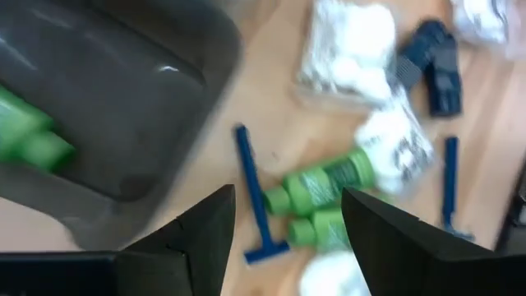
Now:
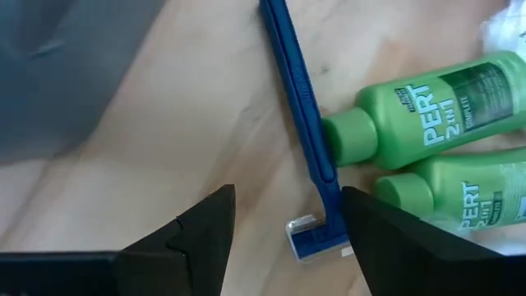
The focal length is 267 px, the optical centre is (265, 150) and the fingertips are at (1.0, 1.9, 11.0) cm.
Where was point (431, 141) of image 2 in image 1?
[317, 201]
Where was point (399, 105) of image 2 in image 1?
[300, 185]
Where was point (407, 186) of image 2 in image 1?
[303, 226]
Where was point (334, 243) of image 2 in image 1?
[267, 258]
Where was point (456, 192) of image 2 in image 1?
[324, 230]
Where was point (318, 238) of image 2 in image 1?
[258, 257]
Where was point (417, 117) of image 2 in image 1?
[309, 191]
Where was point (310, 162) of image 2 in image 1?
[257, 214]
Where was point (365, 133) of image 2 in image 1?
[283, 200]
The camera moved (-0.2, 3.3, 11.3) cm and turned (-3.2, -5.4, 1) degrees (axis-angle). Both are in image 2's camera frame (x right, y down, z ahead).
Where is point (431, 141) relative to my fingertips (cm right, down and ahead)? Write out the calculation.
Match in image 1: (317, 201)
Lens distortion: small
Without the rotation = (317, 201) rotated by (3.2, 5.4, -1) degrees = (344, 186)
Shift in x = 344 - 431 = -87 px
Pixels from centre = 344 - 265 = 79 px
Depth = (focal length * move right - pixels from centre * move ahead) / shift = (267 * (-0.2) - 79 * 11.3) / (-87) = (-53.4 - 892.7) / (-87) = -946.1 / (-87) = 10.9 cm
Right of the camera = (x - centre x) * depth / focal length = (431 - 265) * 10.9 / 267 = 6.8 cm
Down from the camera = (y - centre y) * depth / focal length = (141 - 150) * 10.9 / 267 = -0.4 cm
Offset = (right, down, depth) - fingertips = (6.8, -0.4, 10.9) - (1.0, 1.9, 11.0) = (5.8, -2.3, -0.1) cm
Between the fingers? no
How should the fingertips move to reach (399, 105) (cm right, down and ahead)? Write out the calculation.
Match in image 1: (300, 185)
Lens distortion: small
Without the rotation = (300, 185) rotated by (3.2, 5.4, -1) degrees = (326, 170)
Shift in x = 326 - 399 = -73 px
Pixels from centre = 326 - 265 = 61 px
Depth = (focal length * move right - pixels from centre * move ahead) / shift = (267 * (-0.2) - 61 * 11.3) / (-73) = (-53.4 - 689.3) / (-73) = -742.7 / (-73) = 10.2 cm
Right of the camera = (x - centre x) * depth / focal length = (399 - 265) * 10.2 / 267 = 5.1 cm
Down from the camera = (y - centre y) * depth / focal length = (105 - 150) * 10.2 / 267 = -1.7 cm
Offset = (right, down, depth) - fingertips = (5.1, -1.7, 10.2) - (1.0, 1.9, 11.0) = (4.1, -3.6, -0.8) cm
Between the fingers? no
